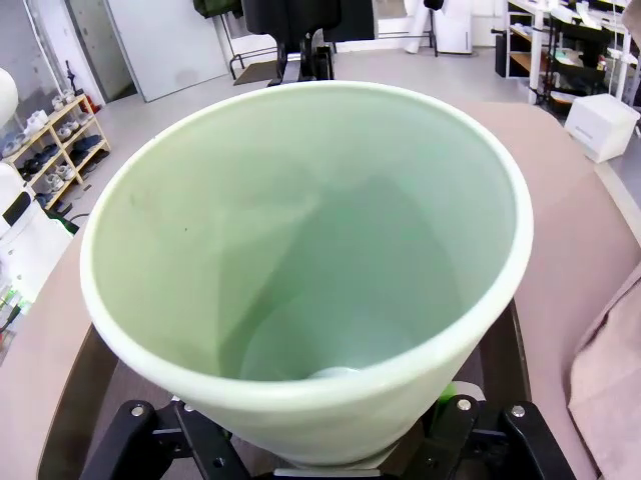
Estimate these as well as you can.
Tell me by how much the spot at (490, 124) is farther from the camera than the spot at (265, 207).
around 24 cm

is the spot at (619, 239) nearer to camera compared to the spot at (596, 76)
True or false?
true

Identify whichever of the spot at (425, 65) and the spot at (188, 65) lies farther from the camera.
the spot at (188, 65)

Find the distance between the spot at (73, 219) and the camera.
around 212 cm

